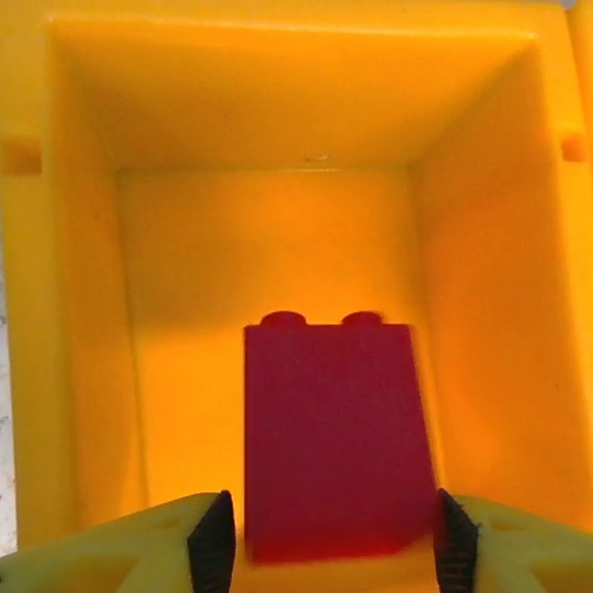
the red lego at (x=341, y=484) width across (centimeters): 3.1
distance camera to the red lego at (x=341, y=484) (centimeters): 8.9
